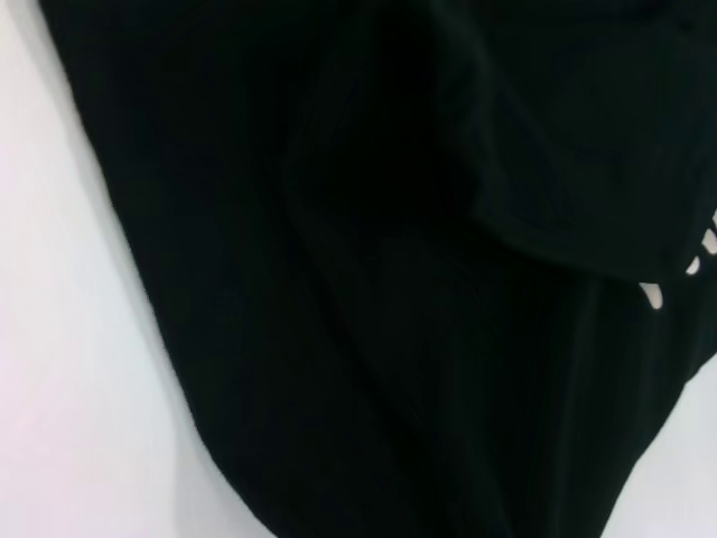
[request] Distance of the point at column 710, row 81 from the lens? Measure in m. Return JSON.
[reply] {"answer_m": 0.343}
